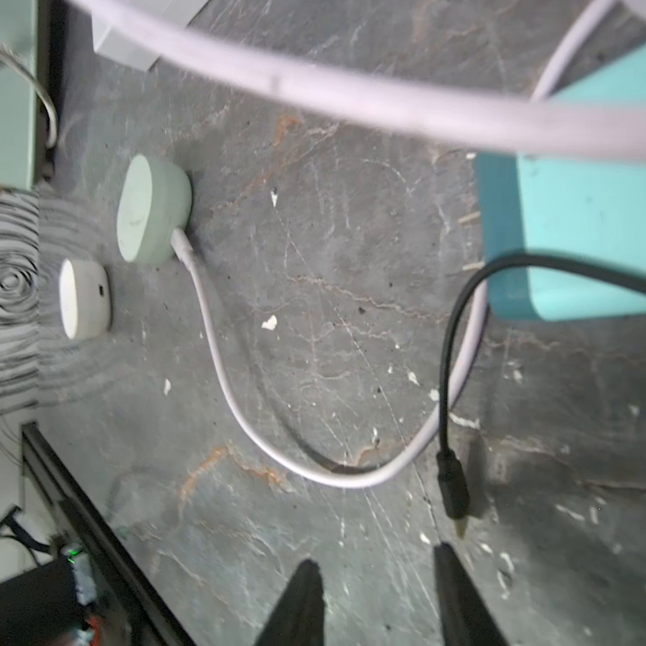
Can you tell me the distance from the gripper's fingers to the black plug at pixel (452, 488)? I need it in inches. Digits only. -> 1.2
